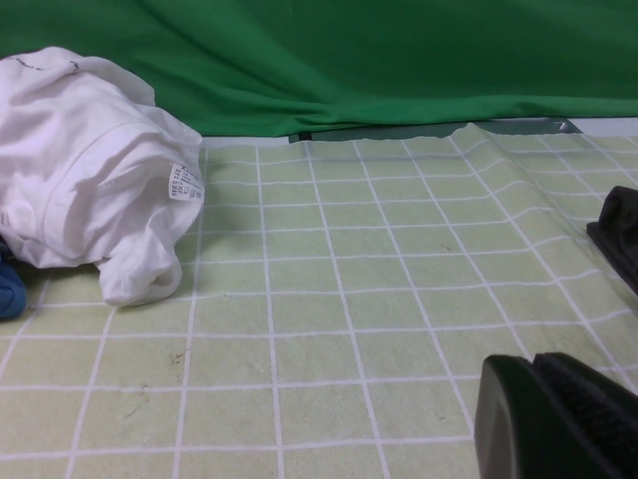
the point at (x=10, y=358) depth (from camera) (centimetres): 33.0
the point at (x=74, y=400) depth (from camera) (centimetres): 30.7
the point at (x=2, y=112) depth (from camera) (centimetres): 38.1
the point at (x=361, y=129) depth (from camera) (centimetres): 61.5
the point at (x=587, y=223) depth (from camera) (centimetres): 46.7
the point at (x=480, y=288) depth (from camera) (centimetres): 40.2
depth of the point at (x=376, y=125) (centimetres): 62.4
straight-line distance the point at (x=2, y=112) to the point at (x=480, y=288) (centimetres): 33.0
